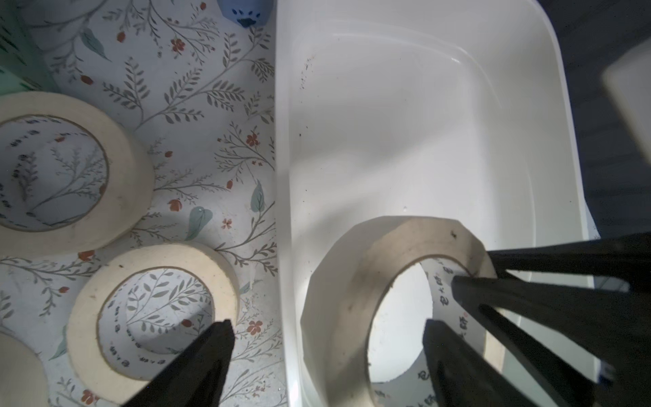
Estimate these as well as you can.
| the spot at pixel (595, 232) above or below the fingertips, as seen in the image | Above |
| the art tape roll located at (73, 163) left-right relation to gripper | Left |
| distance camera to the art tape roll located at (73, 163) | 7.8 in |
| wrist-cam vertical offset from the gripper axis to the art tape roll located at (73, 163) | 1.1 in up |
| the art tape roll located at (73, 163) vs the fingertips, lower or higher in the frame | Higher |
